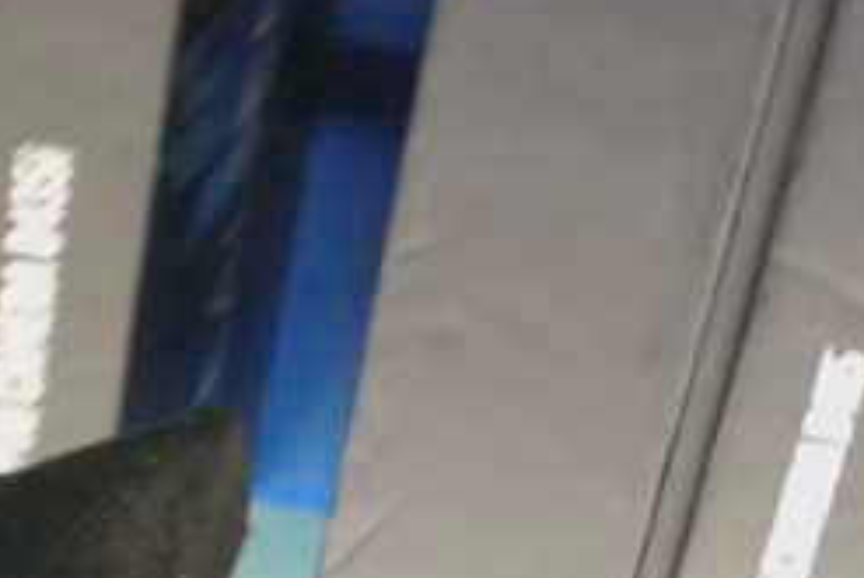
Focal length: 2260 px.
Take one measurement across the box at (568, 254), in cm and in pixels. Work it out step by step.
Physical size ≈ 3.3 cm
Opposite edges: (393, 215), (741, 294)
Size in pixels = √((741 − 393)² + (294 − 215)²) = 357 px
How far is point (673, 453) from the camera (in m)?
0.21
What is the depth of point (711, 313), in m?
0.21
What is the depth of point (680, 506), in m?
0.22
